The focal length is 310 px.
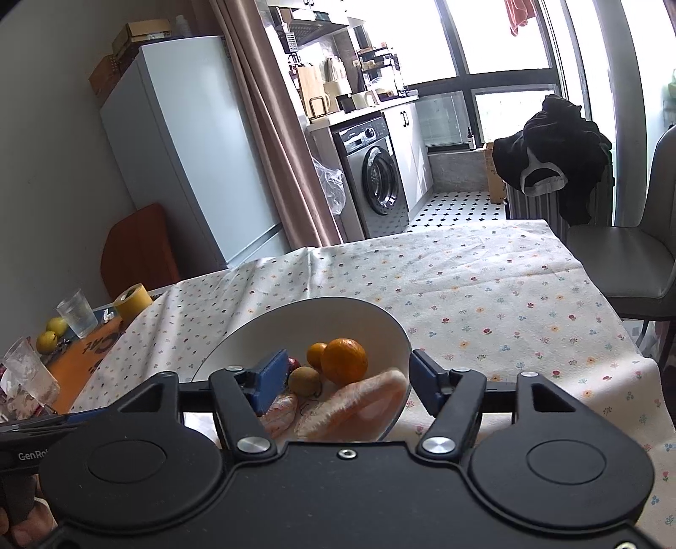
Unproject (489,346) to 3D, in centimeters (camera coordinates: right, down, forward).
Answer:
(12.4, 6.0, 25.1)

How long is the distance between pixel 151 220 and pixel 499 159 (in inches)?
51.06

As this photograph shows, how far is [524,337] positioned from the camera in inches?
9.57

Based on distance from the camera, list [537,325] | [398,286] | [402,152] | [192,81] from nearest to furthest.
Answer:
[537,325] → [398,286] → [192,81] → [402,152]

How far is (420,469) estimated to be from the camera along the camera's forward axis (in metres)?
0.05

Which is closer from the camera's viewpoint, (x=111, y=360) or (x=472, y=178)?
(x=111, y=360)

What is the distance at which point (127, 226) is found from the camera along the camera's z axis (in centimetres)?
106.3

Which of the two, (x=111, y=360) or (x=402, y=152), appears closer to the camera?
(x=111, y=360)

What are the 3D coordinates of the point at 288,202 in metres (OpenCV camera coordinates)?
(-0.236, -0.308, 1.250)

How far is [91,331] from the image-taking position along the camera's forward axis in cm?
55.5

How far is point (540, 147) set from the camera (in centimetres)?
84.1

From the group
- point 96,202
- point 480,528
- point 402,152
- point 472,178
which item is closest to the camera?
point 480,528

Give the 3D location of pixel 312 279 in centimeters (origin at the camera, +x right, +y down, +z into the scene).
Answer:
(-4.7, 0.2, 44.2)

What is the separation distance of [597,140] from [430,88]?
1.97 m

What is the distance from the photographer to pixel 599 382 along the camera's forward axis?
0.553ft

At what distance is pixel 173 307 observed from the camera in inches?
19.40

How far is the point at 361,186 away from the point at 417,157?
944mm

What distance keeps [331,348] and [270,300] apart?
21.0 centimetres

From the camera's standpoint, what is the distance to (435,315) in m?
0.31

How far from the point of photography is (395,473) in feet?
0.16

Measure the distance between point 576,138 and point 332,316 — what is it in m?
1.00

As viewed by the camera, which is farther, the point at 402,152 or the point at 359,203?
the point at 402,152

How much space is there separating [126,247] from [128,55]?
77.7 cm
